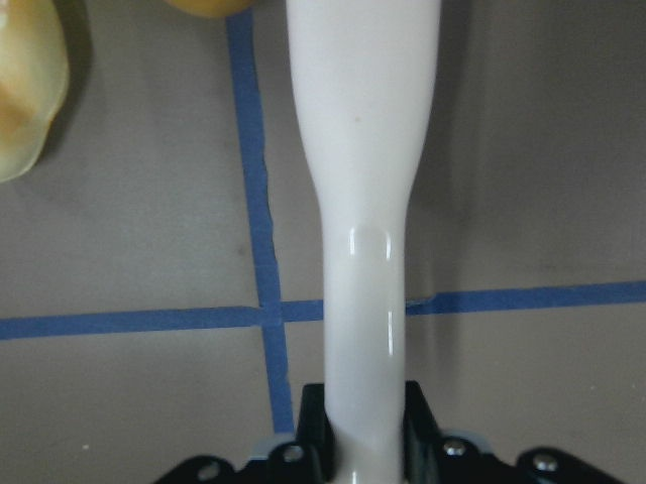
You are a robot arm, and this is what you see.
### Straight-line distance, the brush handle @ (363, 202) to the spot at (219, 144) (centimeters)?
approximately 7.8 cm

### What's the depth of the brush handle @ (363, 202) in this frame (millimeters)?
approximately 128 mm

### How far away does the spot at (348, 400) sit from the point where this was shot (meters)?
approximately 0.132 m

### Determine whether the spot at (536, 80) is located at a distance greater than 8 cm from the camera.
yes

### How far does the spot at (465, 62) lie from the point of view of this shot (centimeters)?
approximately 17.1 cm

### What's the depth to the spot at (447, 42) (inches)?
approximately 6.6 in

